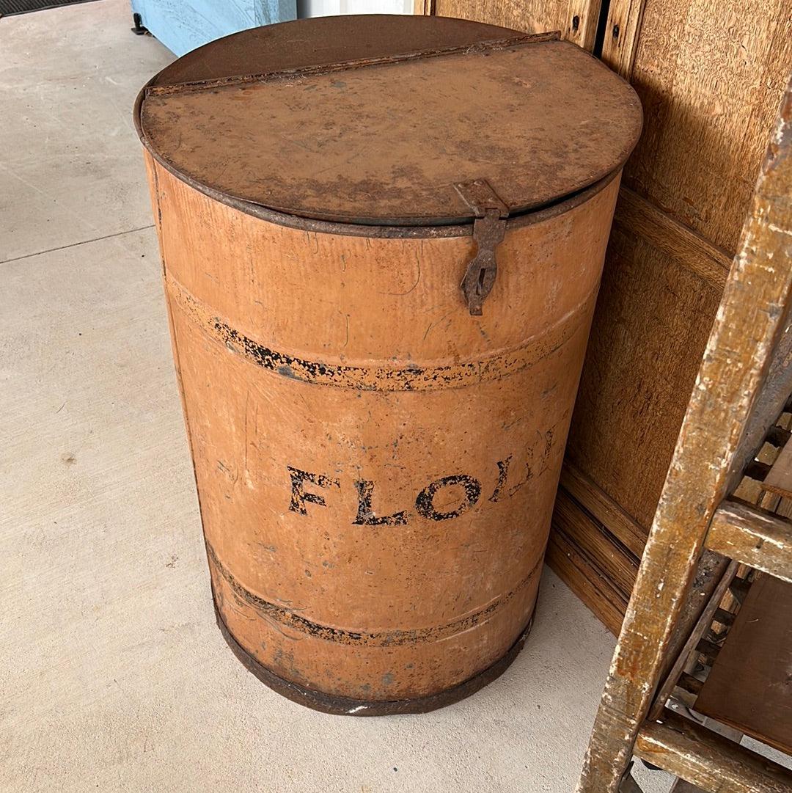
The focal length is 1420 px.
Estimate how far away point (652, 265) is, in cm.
163.2
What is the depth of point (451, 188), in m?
1.319
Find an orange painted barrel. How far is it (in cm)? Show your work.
Position in the image: (383, 335)
Endpoints: (364, 711), (392, 17)
Size in the image = sqrt((392 - 364)^2 + (711 - 17)^2) = 695 px
Real size ≈ 71.4 cm
Depth = focal length * real size / size in the image = 1420 * 71.4 / 695 = 145.9 cm
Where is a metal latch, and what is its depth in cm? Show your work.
Position in the image: (482, 240)
Endpoints: (479, 315), (485, 179)
Size in the image = sqrt((485 - 479)^2 + (315 - 179)^2) = 136 px
Real size ≈ 12.5 cm
Depth = focal length * real size / size in the image = 1420 * 12.5 / 136 = 130.5 cm
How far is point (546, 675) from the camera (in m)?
1.860
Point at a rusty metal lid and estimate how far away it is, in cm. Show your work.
Position in the image: (391, 119)
Endpoints: (137, 119), (641, 119)
Size in the image = 641 - 137 = 504 px
Real size ≈ 51.1 cm
Depth = focal length * real size / size in the image = 1420 * 51.1 / 504 = 144.0 cm
